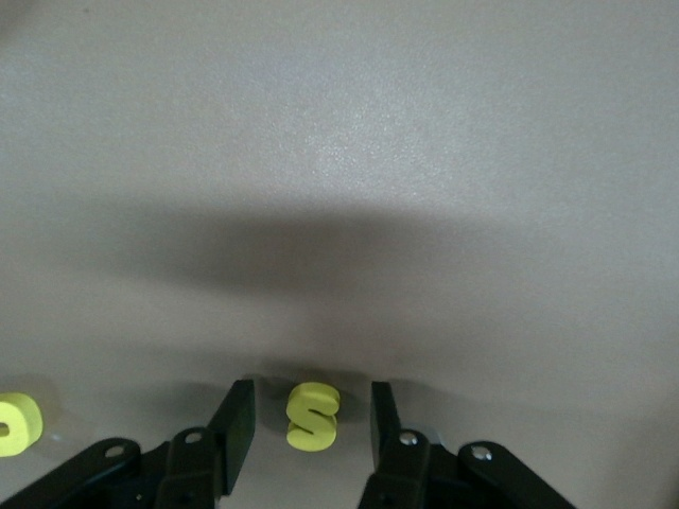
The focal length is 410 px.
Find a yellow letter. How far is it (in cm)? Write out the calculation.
Pixel: (312, 402)
Opposite edges: (308, 451), (315, 382)
Span in the image = √((315 - 308)² + (451 - 382)²) = 69 px
Physical span ≈ 2.7 cm
Depth = focal length × physical span / span in the image = 410 × 2.7 / 69 = 16.0 cm
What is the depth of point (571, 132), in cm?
14.7
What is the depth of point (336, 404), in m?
0.158
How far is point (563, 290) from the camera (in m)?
0.155
